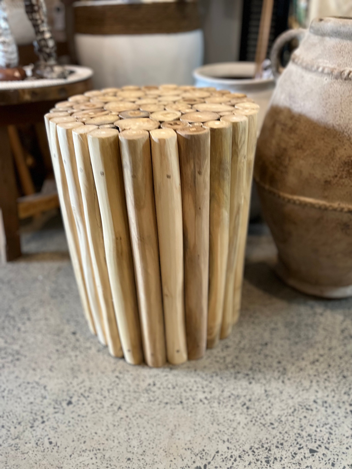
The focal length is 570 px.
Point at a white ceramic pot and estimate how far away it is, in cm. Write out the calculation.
Location: (238, 84)
Edges: (200, 66), (270, 95)
Size in pixels = √((270 − 200)² + (95 − 66)²) = 76 px
Real size ≈ 20.7 cm
Depth = focal length × real size / size in pixels = 570 × 20.7 / 76 = 155.2 cm
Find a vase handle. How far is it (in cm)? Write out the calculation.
Location: (280, 46)
Edges: (272, 72), (294, 29)
Size in pixels = √((294 − 272)² + (72 − 29)²) = 48 px
Real size ≈ 11.7 cm
Depth = focal length × real size / size in pixels = 570 × 11.7 / 48 = 138.9 cm
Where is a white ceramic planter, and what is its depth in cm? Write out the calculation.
Location: (141, 57)
Edges: (78, 58), (202, 56)
Size in pixels = √((202 − 78)² + (58 − 56)²) = 124 px
Real size ≈ 38.8 cm
Depth = focal length × real size / size in pixels = 570 × 38.8 / 124 = 178.4 cm
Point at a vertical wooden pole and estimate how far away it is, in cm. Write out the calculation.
Location: (144, 240)
Edges: (131, 130), (155, 366)
Size in pixels = √((155 − 131)² + (366 − 130)²) = 237 px
Real size ≈ 46.1 cm
Depth = focal length × real size / size in pixels = 570 × 46.1 / 237 = 110.9 cm
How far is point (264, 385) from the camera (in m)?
1.22
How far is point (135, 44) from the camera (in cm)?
174.0
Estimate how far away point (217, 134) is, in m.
1.06
